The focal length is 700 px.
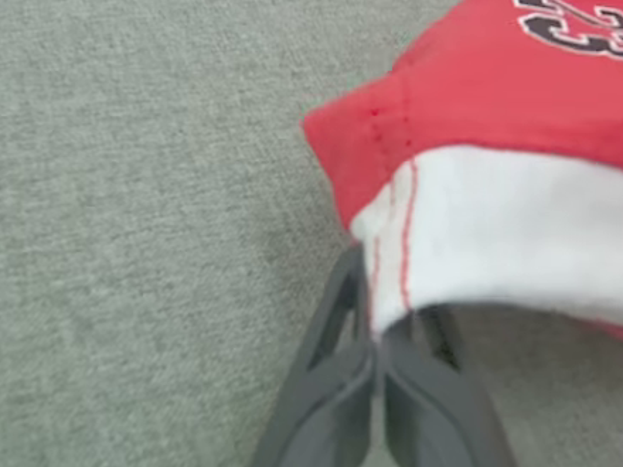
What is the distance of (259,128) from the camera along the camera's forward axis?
15.2 cm

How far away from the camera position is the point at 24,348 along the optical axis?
0.383 ft

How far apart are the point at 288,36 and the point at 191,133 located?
0.139 feet

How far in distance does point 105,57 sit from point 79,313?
6.6cm

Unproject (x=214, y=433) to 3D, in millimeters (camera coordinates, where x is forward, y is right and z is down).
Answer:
(114, -15, 32)

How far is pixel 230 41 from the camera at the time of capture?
0.555ft

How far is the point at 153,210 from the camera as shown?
13.6cm

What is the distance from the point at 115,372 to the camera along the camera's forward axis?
0.117 meters

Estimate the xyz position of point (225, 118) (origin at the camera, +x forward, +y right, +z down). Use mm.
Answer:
(153, -19, -25)

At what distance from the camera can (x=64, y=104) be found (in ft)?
0.488

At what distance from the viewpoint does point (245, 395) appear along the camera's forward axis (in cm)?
11.8

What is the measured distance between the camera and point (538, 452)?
0.121 metres

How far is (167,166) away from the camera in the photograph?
14.2cm

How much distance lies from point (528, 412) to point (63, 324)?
0.082m

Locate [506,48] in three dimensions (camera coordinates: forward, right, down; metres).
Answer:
(0.119, 0.034, -0.033)
